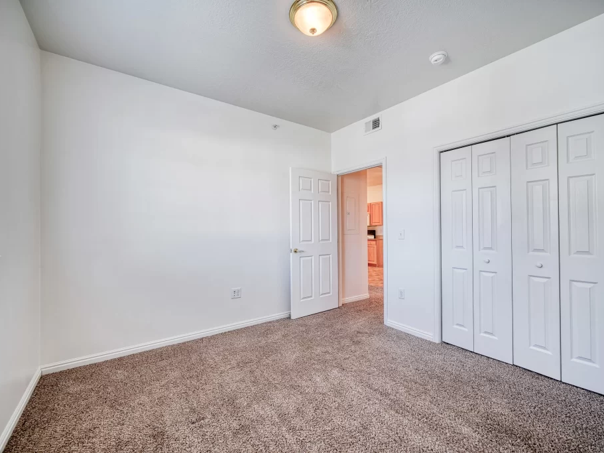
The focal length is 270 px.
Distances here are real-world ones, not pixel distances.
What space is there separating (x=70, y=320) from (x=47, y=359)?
0.34 meters

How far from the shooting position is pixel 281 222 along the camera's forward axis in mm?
3643

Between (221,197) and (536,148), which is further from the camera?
(221,197)

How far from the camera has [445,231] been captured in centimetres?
280

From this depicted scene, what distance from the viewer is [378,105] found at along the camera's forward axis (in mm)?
3220

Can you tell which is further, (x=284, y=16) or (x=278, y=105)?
(x=278, y=105)

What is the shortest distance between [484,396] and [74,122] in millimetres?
3962

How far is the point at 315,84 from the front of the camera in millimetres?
2776

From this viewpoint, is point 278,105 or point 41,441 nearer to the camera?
point 41,441

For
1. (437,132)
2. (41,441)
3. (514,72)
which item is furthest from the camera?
(437,132)

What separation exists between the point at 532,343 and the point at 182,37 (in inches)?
148

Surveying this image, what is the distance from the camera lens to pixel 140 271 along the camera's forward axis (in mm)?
2660

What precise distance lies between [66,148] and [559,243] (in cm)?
414

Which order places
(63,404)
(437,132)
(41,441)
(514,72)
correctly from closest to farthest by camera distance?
(41,441) → (63,404) → (514,72) → (437,132)

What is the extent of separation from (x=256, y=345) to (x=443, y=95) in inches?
127

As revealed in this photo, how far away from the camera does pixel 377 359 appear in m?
2.47

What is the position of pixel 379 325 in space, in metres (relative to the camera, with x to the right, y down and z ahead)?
(0.97, 1.23, 3.32)

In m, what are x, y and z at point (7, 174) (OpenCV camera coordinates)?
(-1.76, -0.31, 1.61)

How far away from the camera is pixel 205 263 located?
304 cm

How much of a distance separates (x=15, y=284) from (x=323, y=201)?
314cm

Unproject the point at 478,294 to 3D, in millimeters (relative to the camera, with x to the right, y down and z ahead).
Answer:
(1690, 647, 2555)

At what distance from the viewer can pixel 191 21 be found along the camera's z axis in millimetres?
1942

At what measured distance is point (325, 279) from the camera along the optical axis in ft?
12.8
